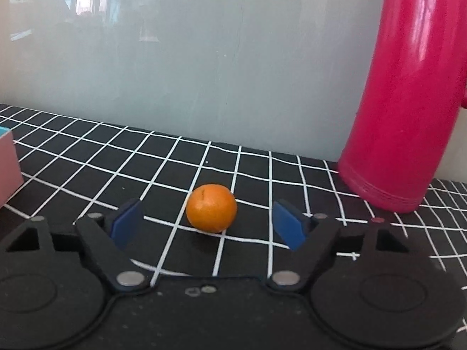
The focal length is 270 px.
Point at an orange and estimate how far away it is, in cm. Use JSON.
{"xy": [211, 207], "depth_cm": 18.4}
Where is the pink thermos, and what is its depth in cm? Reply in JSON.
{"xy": [418, 70], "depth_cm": 19.7}
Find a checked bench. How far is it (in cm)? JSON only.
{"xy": [145, 162], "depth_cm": 28.1}
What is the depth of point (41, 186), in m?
0.214
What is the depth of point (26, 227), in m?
0.072
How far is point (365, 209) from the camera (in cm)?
24.4
